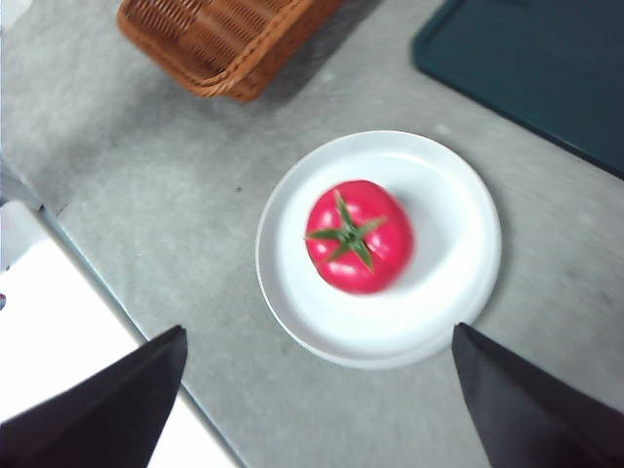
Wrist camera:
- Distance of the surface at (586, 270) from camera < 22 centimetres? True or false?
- False.
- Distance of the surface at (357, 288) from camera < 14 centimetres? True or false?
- False.
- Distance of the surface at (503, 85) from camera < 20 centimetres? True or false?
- False.
